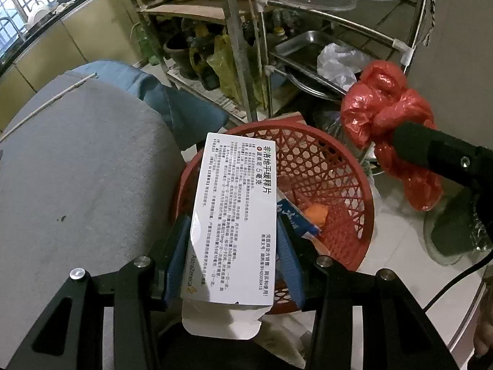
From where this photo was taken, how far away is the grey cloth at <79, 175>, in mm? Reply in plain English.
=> Seen from the camera, the grey cloth at <79, 175> lies at a depth of 253 mm.
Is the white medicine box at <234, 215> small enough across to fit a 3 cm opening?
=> no
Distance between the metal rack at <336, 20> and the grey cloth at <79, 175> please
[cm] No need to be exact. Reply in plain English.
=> The segment joining the metal rack at <336, 20> and the grey cloth at <79, 175> has a length of 47 cm.
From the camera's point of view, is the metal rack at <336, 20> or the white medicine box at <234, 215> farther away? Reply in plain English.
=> Between the white medicine box at <234, 215> and the metal rack at <336, 20>, the greater distance from the camera belongs to the metal rack.
